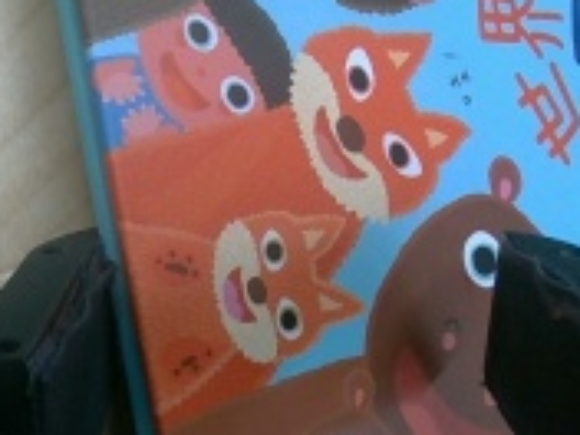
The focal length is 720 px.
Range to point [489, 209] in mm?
Roughly 113 mm.
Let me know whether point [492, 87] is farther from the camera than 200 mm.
No.
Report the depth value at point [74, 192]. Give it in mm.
Roughly 108 mm.
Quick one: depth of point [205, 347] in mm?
Roughly 88 mm.
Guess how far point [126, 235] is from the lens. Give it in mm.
Roughly 85 mm.
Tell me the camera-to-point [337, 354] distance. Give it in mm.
Roughly 98 mm.
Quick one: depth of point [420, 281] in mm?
Roughly 104 mm.
